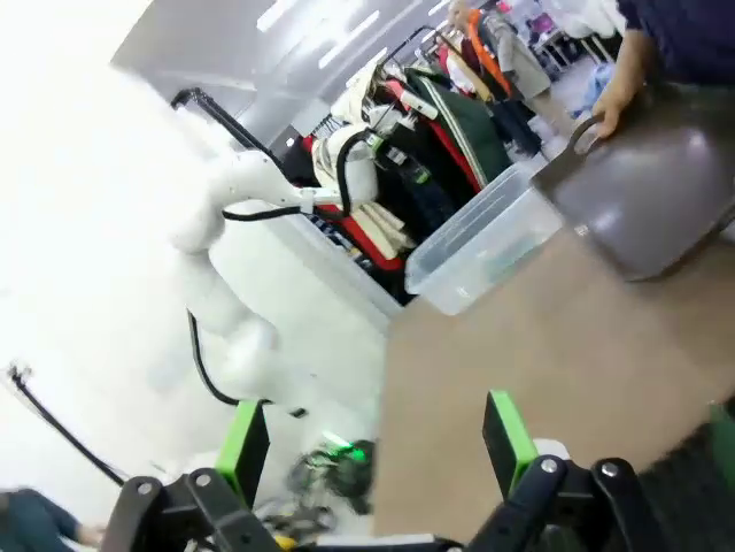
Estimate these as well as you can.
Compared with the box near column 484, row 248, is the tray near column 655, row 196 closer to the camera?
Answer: yes
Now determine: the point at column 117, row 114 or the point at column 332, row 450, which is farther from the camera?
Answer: The point at column 117, row 114 is the more distant one.
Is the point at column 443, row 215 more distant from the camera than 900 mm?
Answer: yes
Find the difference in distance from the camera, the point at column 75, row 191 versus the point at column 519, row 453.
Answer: Looks like 1808 mm.
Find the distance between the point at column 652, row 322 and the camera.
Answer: I'd estimate 375 mm.
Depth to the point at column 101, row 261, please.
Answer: 2054 mm or so.
